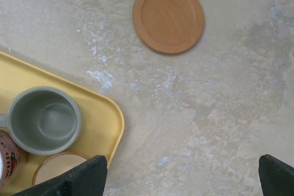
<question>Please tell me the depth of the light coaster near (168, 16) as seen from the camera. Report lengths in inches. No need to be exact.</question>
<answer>~13 inches.</answer>
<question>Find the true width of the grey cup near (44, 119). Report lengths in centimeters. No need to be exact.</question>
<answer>~7 centimeters.</answer>
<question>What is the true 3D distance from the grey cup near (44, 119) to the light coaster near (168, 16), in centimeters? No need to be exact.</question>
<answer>~19 centimeters.</answer>
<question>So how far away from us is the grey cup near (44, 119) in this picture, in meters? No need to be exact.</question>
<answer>~0.29 meters.</answer>
